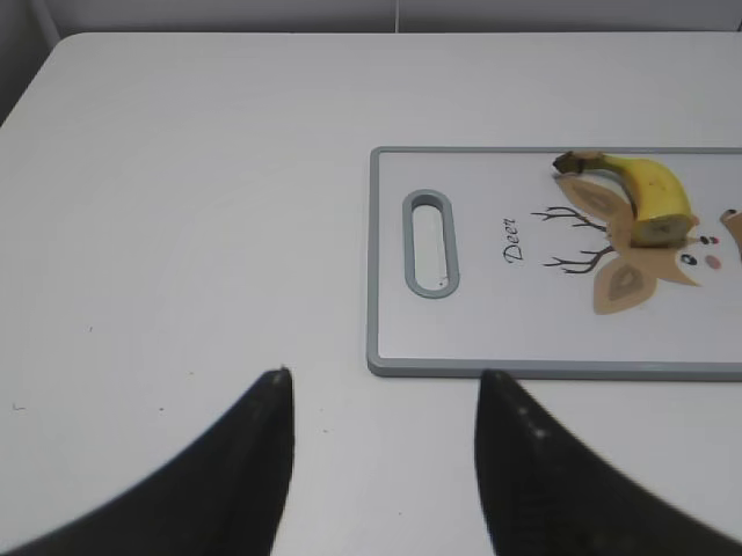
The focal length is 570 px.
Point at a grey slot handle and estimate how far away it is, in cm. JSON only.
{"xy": [421, 197], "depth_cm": 47.4}
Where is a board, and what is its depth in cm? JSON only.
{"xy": [529, 304], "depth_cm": 40.4}
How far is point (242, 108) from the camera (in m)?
0.565
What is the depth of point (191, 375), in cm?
37.4
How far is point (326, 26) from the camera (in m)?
0.677
